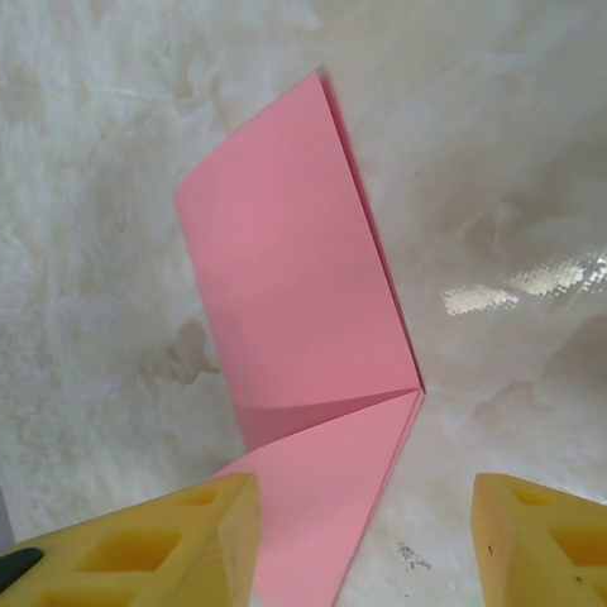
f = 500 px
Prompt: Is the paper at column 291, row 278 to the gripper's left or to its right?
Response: left

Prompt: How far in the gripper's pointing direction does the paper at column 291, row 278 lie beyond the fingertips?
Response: ~8.8 cm

